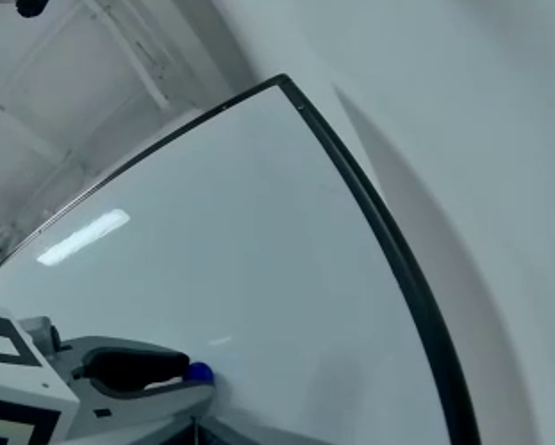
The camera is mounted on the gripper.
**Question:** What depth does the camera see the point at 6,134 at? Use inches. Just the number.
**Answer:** 64.5

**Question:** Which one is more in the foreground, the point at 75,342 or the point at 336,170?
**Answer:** point at 75,342

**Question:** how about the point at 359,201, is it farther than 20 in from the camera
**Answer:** no

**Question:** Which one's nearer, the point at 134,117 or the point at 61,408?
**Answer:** point at 61,408

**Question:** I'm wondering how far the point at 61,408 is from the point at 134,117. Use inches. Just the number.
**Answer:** 97.5

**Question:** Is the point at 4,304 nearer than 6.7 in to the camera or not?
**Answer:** no

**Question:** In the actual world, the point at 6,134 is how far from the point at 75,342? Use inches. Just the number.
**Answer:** 109.7

